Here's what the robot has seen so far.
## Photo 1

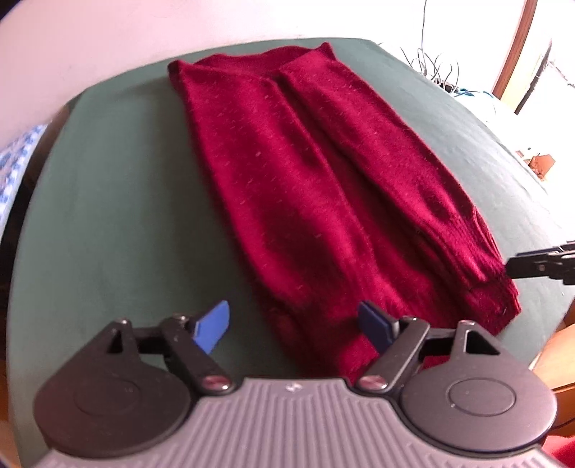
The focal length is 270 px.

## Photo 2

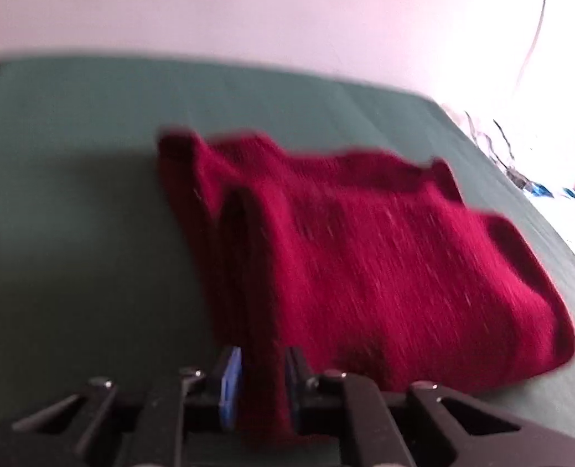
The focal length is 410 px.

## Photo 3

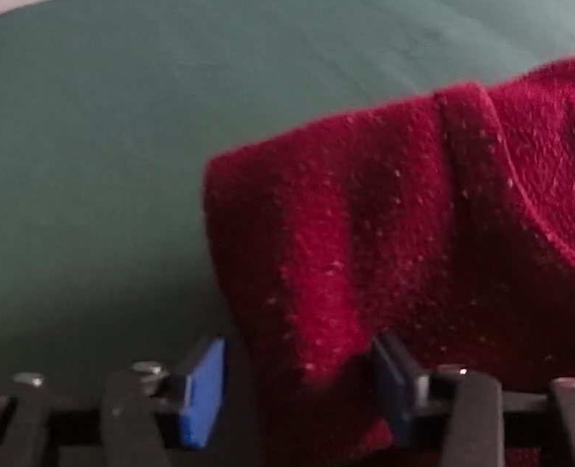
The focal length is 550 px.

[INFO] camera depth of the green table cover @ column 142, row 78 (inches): 15.8
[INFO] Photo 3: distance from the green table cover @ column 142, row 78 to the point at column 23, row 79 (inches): 4.4
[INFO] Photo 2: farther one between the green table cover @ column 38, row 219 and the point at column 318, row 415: green table cover @ column 38, row 219
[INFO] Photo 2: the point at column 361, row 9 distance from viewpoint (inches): 22.4
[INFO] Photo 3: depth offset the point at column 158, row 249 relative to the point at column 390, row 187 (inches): 4.1
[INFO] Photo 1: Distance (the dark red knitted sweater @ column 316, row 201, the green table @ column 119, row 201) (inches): 7.3
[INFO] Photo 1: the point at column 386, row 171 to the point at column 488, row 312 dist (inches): 6.1
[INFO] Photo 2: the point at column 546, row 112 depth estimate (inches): 33.8
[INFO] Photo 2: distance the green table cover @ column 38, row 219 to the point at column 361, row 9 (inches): 21.8
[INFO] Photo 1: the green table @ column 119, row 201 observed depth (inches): 8.2
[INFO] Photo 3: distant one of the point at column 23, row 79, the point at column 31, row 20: point at column 31, row 20
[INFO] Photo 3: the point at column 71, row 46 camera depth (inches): 17.9
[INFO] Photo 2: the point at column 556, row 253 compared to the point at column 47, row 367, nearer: point at column 47, row 367
